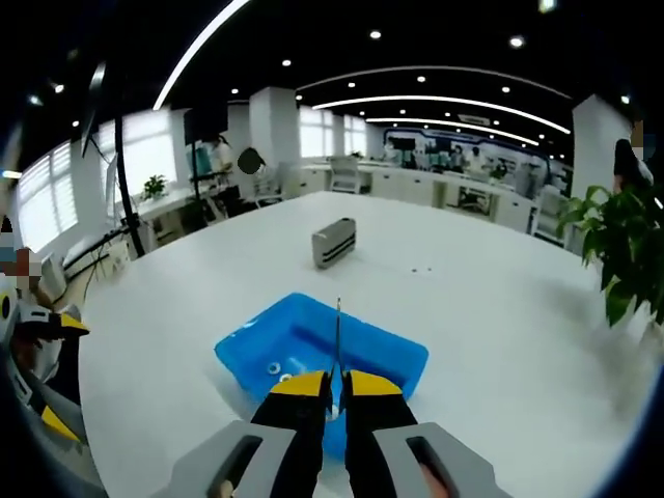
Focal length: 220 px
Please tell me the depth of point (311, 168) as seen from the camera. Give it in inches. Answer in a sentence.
The camera is separated from point (311, 168) by 122.4 inches.
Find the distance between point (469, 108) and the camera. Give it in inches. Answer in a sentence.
In camera coordinates, point (469, 108) has a depth of 132.6 inches.
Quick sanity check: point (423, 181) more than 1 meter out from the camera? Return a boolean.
True
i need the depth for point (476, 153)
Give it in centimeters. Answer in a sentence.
Relative to the camera, point (476, 153) sits at a depth of 379.0 centimeters.
